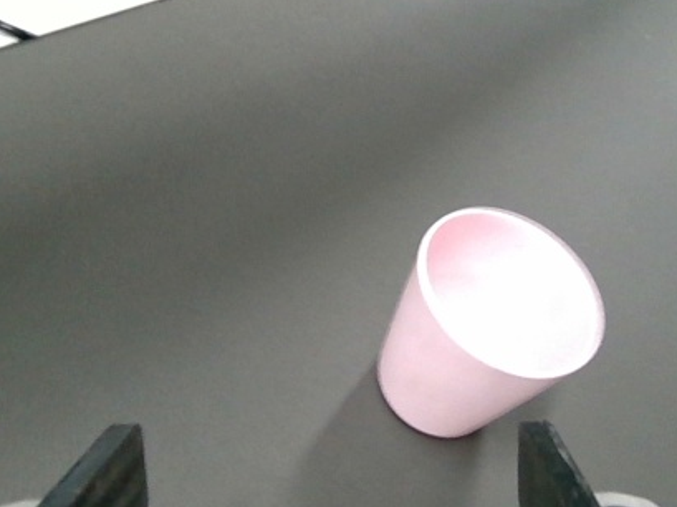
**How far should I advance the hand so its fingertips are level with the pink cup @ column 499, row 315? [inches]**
4.7

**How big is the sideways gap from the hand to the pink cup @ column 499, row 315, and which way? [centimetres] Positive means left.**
-6.5

